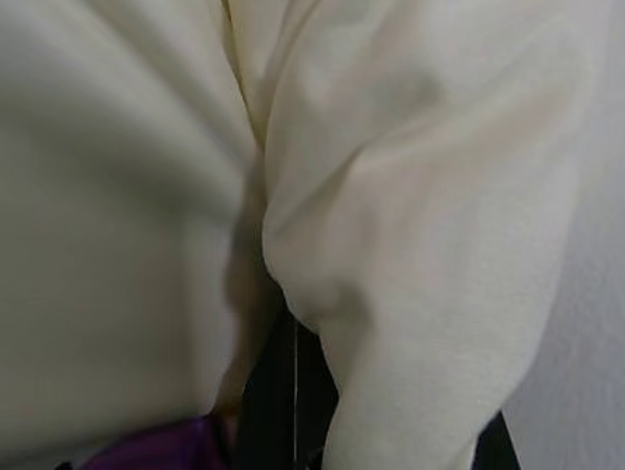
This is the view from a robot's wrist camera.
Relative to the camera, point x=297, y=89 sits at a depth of 7.2 cm.
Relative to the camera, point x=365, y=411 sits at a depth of 6.3 cm.
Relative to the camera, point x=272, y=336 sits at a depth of 7.3 cm.
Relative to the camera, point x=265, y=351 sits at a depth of 7.2 cm.
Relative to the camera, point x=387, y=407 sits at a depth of 6.3 cm.
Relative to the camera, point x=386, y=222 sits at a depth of 6.6 cm.
